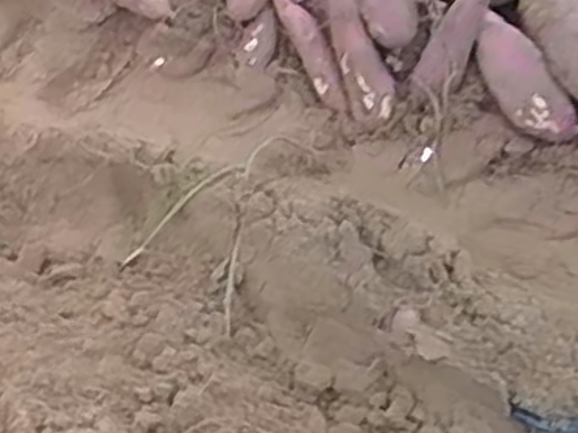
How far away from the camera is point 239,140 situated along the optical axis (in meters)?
1.24

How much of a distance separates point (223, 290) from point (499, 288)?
323mm

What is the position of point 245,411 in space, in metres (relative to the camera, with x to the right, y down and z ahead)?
(-0.044, 0.193, 0.918)

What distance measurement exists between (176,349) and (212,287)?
0.15 metres

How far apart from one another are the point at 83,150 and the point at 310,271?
14.11 inches

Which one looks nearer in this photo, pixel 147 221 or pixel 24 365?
pixel 24 365

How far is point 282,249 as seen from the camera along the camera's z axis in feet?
3.43

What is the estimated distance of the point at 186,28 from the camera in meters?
1.34

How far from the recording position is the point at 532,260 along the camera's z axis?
1.08 meters

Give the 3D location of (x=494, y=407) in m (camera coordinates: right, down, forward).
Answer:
(0.200, 0.186, 0.922)

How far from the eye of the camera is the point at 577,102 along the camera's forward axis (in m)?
1.05

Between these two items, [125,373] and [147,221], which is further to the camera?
[147,221]

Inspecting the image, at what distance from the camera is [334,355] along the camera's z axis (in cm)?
101.0

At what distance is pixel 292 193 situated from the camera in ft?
3.45

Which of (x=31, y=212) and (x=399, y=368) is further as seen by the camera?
(x=31, y=212)

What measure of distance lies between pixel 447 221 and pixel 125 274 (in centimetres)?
39.8

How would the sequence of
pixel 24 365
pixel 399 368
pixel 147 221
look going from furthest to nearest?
pixel 147 221 → pixel 399 368 → pixel 24 365

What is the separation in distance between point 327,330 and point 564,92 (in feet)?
1.25

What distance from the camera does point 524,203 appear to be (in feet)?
3.63

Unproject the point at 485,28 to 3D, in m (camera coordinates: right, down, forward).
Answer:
(0.233, -0.223, 1.098)

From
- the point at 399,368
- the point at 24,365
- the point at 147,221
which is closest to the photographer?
the point at 24,365

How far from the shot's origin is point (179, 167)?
1.12m

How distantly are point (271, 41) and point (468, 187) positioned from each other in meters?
0.35
